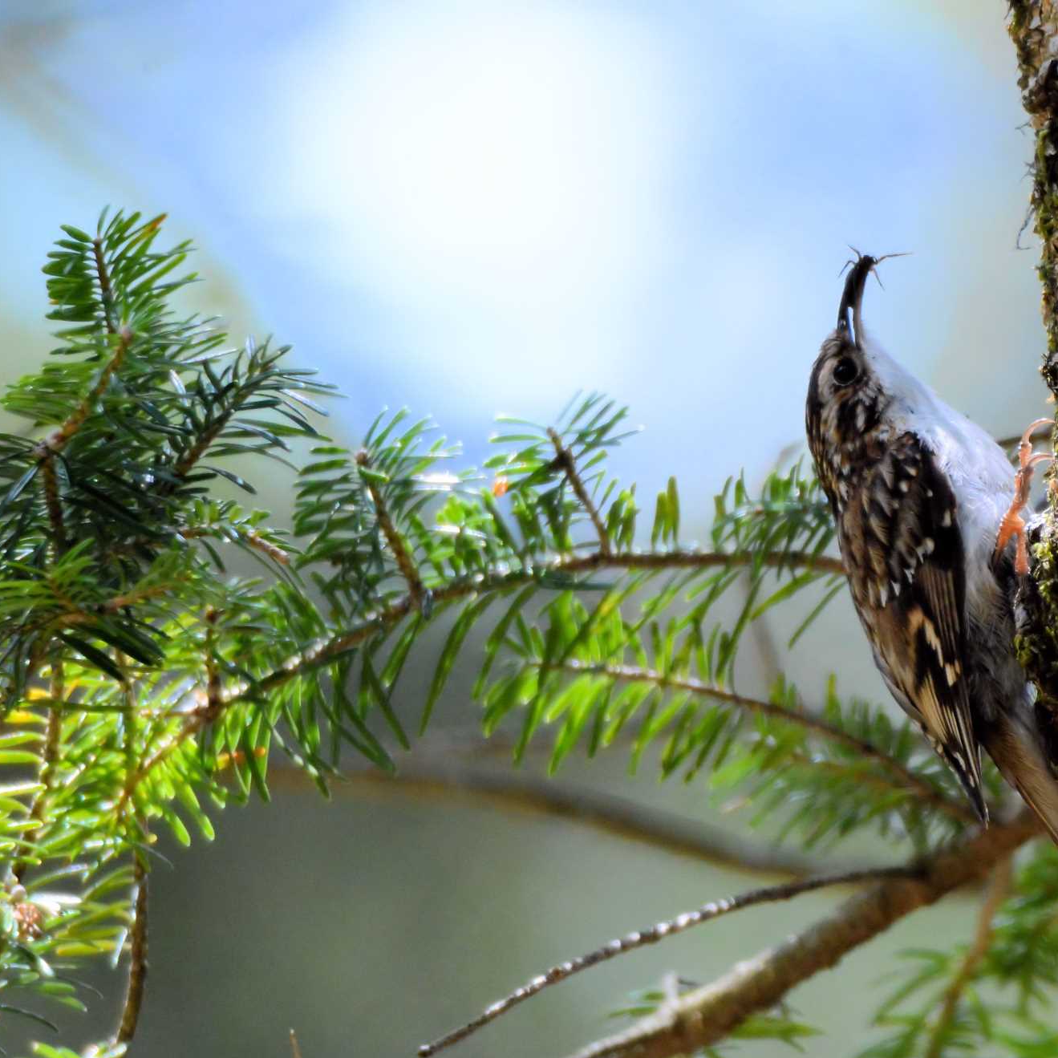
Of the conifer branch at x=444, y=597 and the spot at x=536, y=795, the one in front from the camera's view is the conifer branch at x=444, y=597.
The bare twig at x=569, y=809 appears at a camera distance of 0.428 m.
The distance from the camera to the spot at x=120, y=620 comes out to 0.236 m.
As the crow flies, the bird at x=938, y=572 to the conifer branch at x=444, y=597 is 0.096 m.
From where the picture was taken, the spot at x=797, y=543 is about 0.310 m away.
